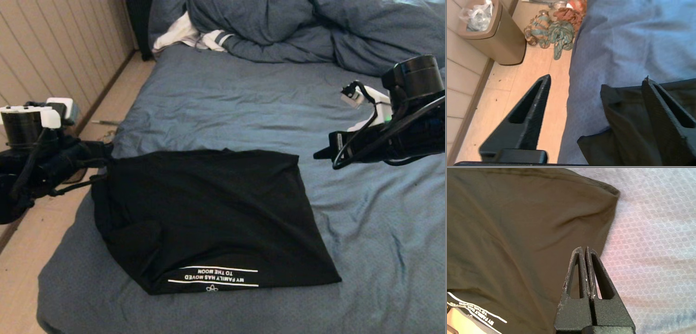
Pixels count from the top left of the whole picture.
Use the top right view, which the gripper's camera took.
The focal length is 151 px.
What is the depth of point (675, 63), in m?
0.212
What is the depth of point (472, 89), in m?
0.857
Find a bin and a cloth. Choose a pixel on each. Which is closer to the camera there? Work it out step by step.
Bin: pixel (494, 39), depth ≈ 72.9 cm
Cloth: pixel (625, 120), depth ≈ 18.5 cm
Depths: 18.5 < 72.9
Answer: cloth
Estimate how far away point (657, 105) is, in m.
0.097
